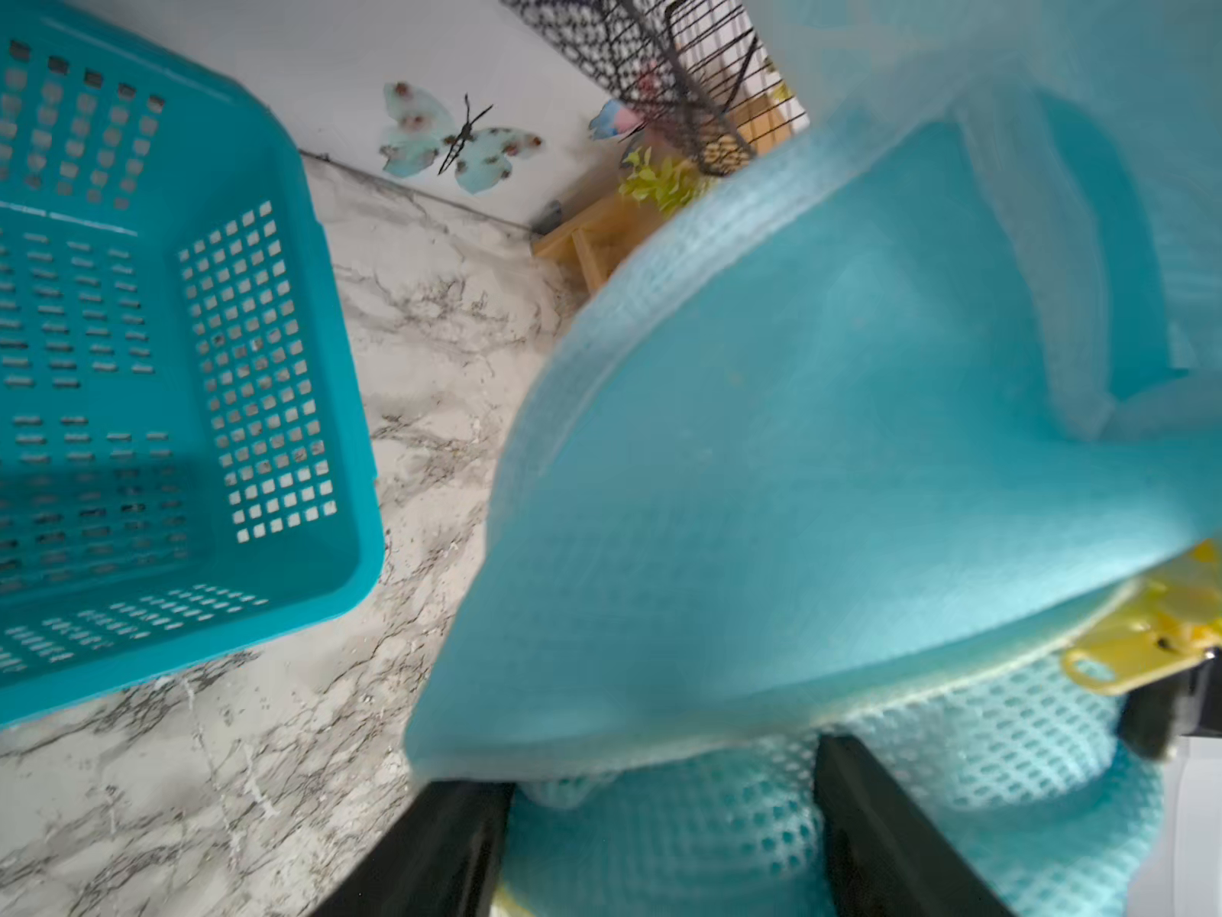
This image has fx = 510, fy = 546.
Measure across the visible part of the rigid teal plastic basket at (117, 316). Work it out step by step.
True size: about 26.3 cm
Opposite edges: (151, 44), (151, 677)
Apparent size = 677 - 44 = 633 px
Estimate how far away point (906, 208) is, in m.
0.078
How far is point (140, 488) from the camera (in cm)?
27.8
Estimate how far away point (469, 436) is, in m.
0.474
